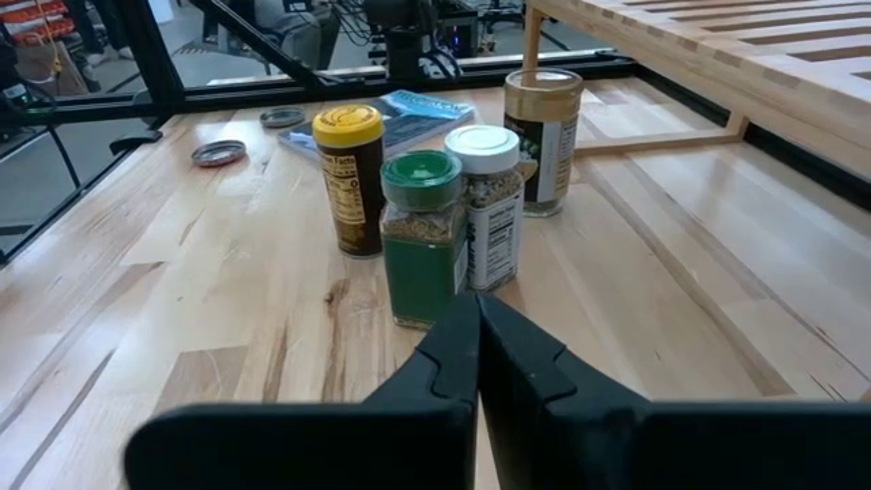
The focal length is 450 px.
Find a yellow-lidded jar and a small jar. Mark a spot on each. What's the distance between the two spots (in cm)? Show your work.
Yellow-lidded jar: pixel (349, 124), depth: about 29.5 cm
Small jar: pixel (485, 144), depth: about 25.7 cm
Gap across the image: about 8.9 cm
Depth gap = 29.5 - 25.7 = 3.8 cm
Straight-line distance = sqrt(gap across the image^2 + depth gap^2) = sqrt(8.9^2 + 3.8^2) = 9.7 cm
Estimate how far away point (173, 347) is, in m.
0.28
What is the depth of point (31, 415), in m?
0.25
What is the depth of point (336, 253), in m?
0.35
